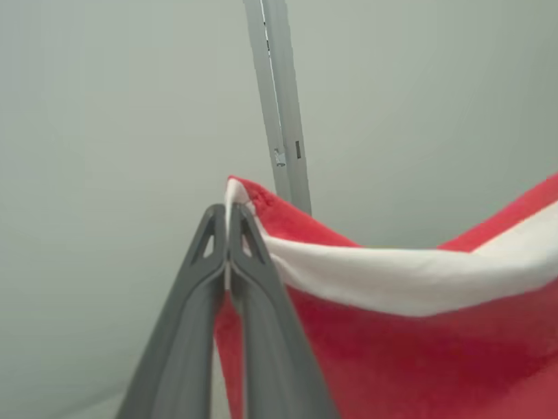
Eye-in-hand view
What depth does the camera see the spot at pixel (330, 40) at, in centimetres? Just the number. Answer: 61.8
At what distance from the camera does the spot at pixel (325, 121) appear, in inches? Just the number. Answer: 26.1
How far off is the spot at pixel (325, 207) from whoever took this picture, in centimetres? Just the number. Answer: 72.4
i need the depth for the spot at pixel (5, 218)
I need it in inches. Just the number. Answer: 17.4
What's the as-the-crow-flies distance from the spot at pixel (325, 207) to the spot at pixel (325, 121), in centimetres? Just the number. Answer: 17.5
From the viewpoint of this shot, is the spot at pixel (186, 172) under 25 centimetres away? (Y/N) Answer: N
